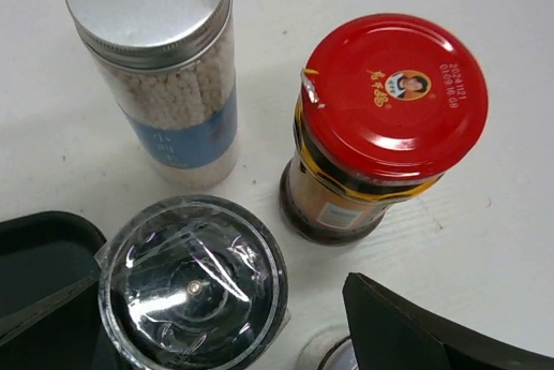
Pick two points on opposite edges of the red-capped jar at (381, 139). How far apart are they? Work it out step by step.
Real size ≈ 6.6 cm
Edges: (313, 51), (422, 193)
Size in the image = √((422 - 313)² + (193 - 51)²) = 179 px
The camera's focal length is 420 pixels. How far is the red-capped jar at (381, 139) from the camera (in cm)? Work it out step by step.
Distance from the camera = focal length · real size / size in the image = 420 · 6.6 / 179 = 15.5 cm
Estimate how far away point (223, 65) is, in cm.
17.0
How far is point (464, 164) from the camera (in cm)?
28.2
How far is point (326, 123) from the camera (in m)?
0.14
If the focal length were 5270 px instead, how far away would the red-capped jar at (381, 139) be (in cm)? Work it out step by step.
Distance from the camera = focal length · real size / size in the image = 5270 · 6.6 / 179 = 194.3 cm
